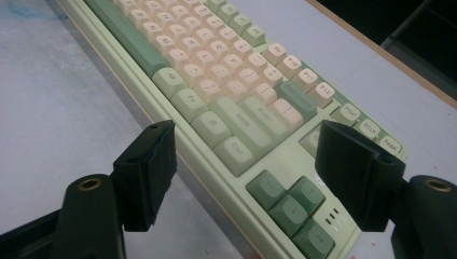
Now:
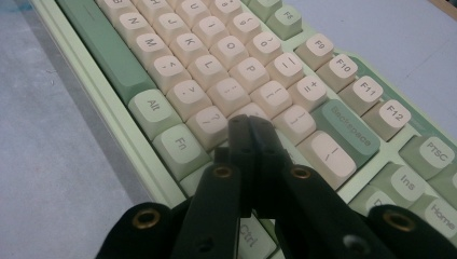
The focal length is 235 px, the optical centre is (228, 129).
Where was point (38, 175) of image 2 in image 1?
[85, 123]
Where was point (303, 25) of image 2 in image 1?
[266, 39]
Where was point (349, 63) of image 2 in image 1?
[296, 60]
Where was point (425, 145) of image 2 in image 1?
[343, 108]
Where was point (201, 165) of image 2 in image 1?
[203, 111]
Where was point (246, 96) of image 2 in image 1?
[231, 76]
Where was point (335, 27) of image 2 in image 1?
[289, 46]
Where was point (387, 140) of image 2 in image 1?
[322, 108]
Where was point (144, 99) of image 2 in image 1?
[165, 72]
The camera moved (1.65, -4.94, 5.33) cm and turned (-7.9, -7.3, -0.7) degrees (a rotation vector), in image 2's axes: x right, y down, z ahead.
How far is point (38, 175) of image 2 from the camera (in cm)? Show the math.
Same point in image 1: (85, 123)
Lens distortion: small
With the camera's turn undone = (85, 123) rotated by (7.9, 7.3, 0.7) degrees = (122, 90)
Shift in y = 90 − 175 = -85 px
Pixels from centre = 90 − 129 = -39 px
Depth = (focal length × move down − pixels from centre × move ahead) ÷ shift = (235 × (-4.94) − (-39) × 5.33) ÷ (-85) = (-1160.9 − (-207.87)) ÷ (-85) = -953.03 ÷ (-85) = 11.2 cm
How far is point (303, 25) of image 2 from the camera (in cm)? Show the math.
Same point in image 1: (266, 39)
Lens distortion: small
With the camera's turn undone = (266, 39) rotated by (7.9, 7.3, 0.7) degrees = (303, -3)
Shift in y = -3 − 25 = -28 px
Pixels from centre = -3 − 129 = -132 px
Depth = (focal length × move down − pixels from centre × move ahead) ÷ shift = (235 × (-4.94) − (-132) × 5.33) ÷ (-28) = (-1160.9 − (-703.56)) ÷ (-28) = -457.34 ÷ (-28) = 16.3 cm
